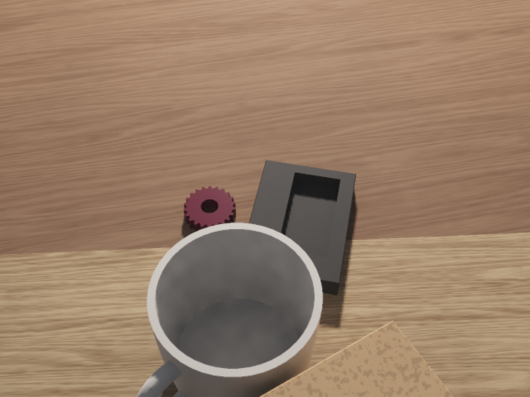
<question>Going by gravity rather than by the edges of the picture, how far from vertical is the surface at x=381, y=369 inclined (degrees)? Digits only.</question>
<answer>90</answer>
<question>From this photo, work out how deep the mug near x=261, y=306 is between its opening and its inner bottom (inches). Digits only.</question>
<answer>2.8</answer>
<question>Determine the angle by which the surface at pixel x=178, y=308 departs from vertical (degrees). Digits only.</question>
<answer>4</answer>
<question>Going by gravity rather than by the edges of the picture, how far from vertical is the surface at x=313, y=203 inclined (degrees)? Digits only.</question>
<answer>90</answer>
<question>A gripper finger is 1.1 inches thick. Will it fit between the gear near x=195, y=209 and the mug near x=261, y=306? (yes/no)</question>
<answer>yes</answer>
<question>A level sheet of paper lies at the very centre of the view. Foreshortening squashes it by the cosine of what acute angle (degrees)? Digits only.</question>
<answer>38</answer>
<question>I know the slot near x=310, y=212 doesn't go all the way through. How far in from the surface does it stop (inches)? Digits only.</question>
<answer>0.4</answer>
